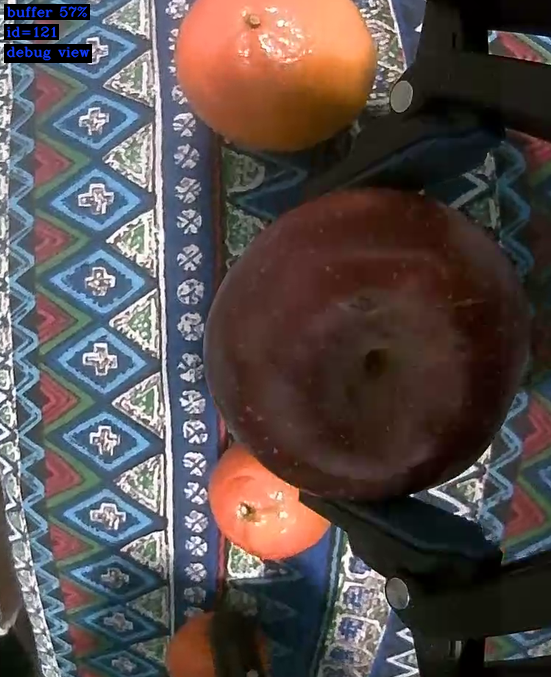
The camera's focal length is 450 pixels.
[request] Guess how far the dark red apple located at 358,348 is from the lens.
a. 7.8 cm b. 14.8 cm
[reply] a
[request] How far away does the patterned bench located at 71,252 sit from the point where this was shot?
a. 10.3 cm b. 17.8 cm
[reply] b
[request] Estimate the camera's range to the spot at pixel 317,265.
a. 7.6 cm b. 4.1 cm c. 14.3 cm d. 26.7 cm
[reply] a
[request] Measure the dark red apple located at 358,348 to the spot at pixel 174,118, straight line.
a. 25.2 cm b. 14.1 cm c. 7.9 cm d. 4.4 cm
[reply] b
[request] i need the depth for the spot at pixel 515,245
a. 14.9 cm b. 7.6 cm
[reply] a
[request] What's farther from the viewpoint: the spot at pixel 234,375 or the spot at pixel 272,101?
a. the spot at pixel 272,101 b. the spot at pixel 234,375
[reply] a
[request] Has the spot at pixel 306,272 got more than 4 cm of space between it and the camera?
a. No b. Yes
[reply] b
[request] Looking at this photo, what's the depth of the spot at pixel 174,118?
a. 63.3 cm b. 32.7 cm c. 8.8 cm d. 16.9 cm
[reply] d
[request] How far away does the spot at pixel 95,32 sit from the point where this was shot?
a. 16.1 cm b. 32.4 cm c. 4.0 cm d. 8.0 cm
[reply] a
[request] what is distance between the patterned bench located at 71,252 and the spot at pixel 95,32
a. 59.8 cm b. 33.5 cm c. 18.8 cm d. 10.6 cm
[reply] d
